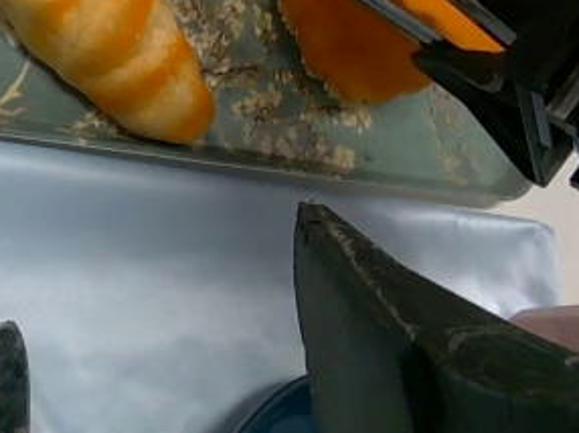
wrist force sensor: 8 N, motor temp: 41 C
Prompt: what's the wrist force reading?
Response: The wrist force sensor reads 8 N.

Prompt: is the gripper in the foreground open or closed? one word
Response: Open

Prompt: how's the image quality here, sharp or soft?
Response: A bit soft and grainy

Prompt: please estimate depth for point (169, 274)
No need to be exact. Use a full sentence.
Response: The distance from the camera to point (169, 274) is 0.37 metres.

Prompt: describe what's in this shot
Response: Dark gripper fingers are over a shiny pale blue cloth, with a floral-patterned tray holding a ridged bread-like roll and an orange item at the top and part of a blue round object at the bottom.

Prompt: how far apart point (69, 385) and point (488, 7)
No need to be exact. Use a full sentence.
Response: Measured point to point, point (69, 385) and point (488, 7) are 0.24 metres apart.

Prompt: Please estimate how far the ridged elongated roll at (96, 27) lies from the pale blue cloth at (136, 225). No need to be exact. Use a full sentence.
Response: The Euclidean distance from the ridged elongated roll at (96, 27) to the pale blue cloth at (136, 225) measures 0.09 metres.

